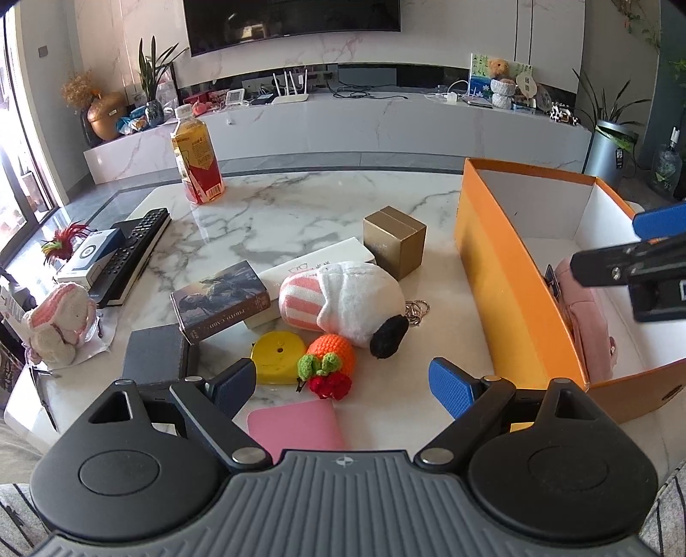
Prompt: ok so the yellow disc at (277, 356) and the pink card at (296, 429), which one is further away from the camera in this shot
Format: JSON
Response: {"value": "yellow disc"}

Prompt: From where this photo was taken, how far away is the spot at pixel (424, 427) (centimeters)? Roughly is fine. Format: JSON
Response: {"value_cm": 24}

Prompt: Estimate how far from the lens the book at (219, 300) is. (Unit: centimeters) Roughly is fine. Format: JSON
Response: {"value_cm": 27}

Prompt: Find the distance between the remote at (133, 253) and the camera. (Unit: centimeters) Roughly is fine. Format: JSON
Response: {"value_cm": 39}

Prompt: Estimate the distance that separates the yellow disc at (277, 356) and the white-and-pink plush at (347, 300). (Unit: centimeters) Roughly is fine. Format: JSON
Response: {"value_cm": 8}

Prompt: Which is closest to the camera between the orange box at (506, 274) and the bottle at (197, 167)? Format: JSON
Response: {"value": "orange box"}

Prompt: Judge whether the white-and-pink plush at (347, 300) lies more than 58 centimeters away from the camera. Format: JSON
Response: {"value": false}

